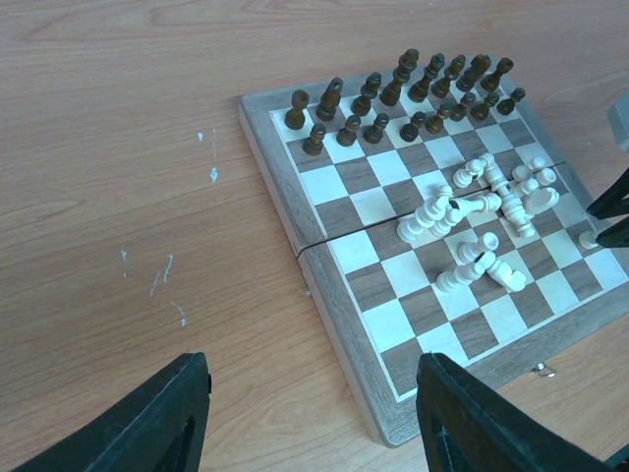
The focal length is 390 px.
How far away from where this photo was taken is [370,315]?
0.890 feet

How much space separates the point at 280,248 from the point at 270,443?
137mm

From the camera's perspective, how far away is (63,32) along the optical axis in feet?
1.094

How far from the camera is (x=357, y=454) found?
0.259m

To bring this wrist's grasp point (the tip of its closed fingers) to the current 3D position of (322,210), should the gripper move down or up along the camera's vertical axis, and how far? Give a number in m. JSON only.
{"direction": "up", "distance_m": 0.055}

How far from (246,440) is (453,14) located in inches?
20.09

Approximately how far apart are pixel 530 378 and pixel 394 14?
0.405 metres

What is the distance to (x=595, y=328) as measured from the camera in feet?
1.019

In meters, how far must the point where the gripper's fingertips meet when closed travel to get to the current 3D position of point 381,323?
0.185

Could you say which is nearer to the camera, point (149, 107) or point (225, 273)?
point (225, 273)

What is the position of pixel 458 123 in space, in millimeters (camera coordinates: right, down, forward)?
(140, -109, 363)

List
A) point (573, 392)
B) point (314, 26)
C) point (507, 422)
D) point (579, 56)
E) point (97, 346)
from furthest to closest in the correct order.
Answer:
1. point (579, 56)
2. point (314, 26)
3. point (573, 392)
4. point (97, 346)
5. point (507, 422)

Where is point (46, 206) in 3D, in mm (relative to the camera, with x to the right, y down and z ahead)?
(-191, -23, 275)

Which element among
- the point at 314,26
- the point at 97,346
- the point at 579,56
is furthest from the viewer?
the point at 579,56

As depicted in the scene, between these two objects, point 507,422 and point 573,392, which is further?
point 573,392

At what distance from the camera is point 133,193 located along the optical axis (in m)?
0.294

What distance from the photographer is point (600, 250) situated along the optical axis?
342mm

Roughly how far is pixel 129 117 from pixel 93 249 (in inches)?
4.62

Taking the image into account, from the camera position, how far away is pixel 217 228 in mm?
298

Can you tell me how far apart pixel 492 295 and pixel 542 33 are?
0.397m

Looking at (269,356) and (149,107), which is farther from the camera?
(149,107)

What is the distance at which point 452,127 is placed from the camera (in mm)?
359

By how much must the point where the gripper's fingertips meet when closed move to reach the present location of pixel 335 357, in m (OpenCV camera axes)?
(0.017, 0.053, 0.185)

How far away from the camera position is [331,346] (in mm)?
283

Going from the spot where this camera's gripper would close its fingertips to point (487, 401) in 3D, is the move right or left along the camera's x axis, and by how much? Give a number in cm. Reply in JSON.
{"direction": "right", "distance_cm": 3.0}

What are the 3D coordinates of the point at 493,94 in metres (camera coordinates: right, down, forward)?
(0.168, -0.131, 0.350)

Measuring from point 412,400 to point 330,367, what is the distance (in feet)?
0.196
